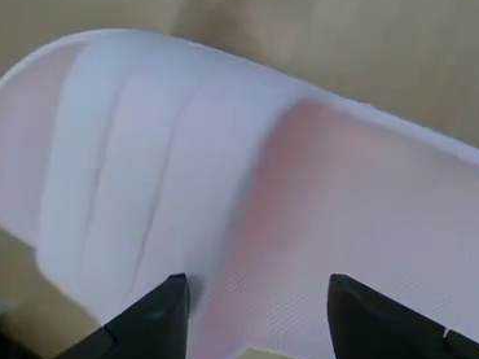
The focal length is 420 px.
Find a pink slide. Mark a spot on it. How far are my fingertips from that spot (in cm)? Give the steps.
Where the fingertips would meet: pixel (247, 292), depth ≈ 11.0 cm
Pink slide: pixel (168, 162), depth ≈ 12.8 cm
Ahead = object depth - fingertip depth = 12.8 - 11.0 = 1.8 cm
Right of the fingertips ≈ -2.2 cm
Down from the fingertips ≈ -3.6 cm
Total distance = √(ahead² + right² + down²) = √(1.8² + (-2.2)² + (-3.6)²) = 4.6 cm
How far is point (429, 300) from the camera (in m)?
0.14
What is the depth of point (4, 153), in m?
0.18
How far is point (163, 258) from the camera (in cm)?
13.7
